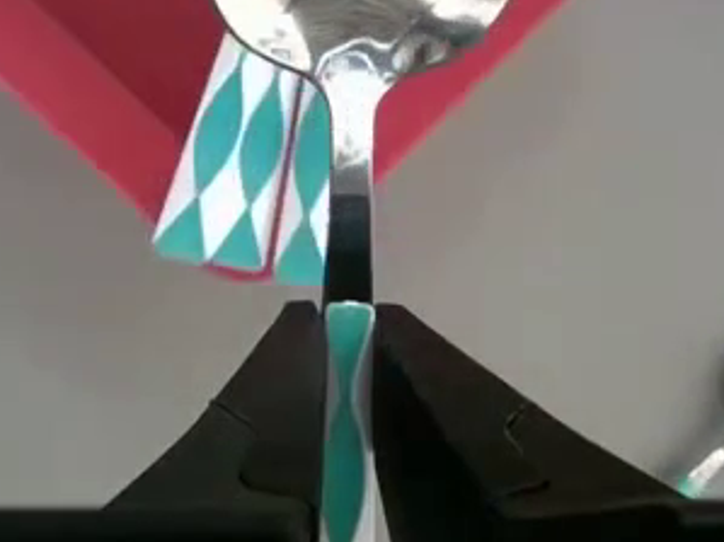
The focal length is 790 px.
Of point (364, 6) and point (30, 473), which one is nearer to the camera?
point (364, 6)

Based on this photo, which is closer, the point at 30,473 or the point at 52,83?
the point at 52,83

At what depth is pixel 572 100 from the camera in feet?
0.937

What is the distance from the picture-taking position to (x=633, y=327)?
32.3 cm

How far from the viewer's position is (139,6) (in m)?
0.242

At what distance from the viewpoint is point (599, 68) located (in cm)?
28.3

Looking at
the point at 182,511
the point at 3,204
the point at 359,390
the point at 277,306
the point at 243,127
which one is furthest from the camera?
the point at 277,306

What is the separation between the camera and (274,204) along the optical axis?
0.205 meters

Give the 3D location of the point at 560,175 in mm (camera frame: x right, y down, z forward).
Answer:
(72, -36, 295)

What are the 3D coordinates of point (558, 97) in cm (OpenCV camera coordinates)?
(6.9, -6.2, 28.4)

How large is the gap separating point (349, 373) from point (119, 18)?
0.187 m

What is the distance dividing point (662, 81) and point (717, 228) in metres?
0.064

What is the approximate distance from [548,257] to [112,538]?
284 millimetres

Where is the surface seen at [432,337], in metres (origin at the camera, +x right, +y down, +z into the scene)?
(0.008, 0.008, 0.097)

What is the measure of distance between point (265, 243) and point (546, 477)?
0.483 feet

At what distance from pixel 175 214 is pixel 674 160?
0.647 feet

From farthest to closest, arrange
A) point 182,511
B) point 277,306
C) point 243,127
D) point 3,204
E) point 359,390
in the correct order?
point 277,306 > point 3,204 > point 243,127 > point 359,390 > point 182,511

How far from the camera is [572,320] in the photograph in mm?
317

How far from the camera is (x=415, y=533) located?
0.084 m

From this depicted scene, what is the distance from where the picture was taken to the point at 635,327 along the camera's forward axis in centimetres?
32.3

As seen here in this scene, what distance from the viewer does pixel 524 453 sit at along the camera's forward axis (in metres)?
0.069

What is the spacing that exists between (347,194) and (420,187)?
7.24 inches

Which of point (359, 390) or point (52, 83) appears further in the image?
point (52, 83)
